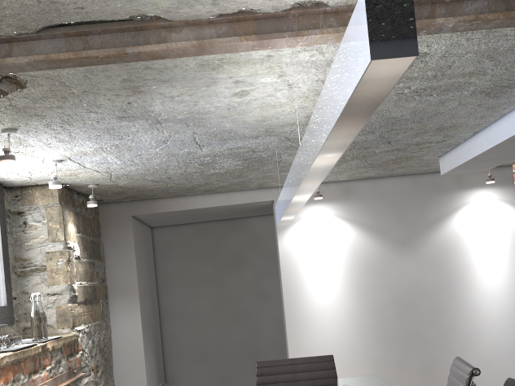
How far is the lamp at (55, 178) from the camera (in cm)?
432.8
